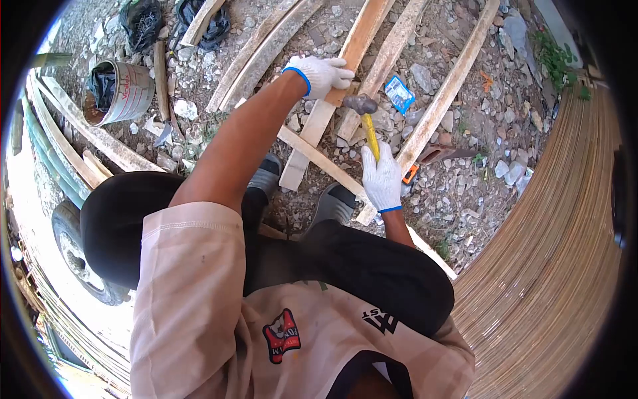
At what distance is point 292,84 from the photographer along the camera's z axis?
0.908 ft

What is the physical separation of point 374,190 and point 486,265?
0.780 metres

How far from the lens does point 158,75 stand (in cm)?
35.7

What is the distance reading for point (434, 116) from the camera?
499mm

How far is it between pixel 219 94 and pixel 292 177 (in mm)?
291

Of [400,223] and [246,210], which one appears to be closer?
[400,223]

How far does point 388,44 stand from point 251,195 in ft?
1.779

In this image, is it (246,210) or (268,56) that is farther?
(246,210)

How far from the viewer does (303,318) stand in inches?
8.06

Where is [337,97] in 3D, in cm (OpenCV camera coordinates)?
(5.1, -23.9, 45.2)

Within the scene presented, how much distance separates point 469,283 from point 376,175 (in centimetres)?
77.3

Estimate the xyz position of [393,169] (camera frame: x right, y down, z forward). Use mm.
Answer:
(148, -53, 372)

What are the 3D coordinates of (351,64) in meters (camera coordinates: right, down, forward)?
(0.083, -0.314, 0.407)

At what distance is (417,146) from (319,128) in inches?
11.64

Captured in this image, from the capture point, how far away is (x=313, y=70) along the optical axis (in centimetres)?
31.5

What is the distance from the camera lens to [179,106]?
1.431 ft

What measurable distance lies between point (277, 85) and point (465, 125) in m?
0.696

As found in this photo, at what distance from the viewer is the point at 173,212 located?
139 millimetres

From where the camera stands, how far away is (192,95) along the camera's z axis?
442 millimetres

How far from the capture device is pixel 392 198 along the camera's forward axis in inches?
15.26
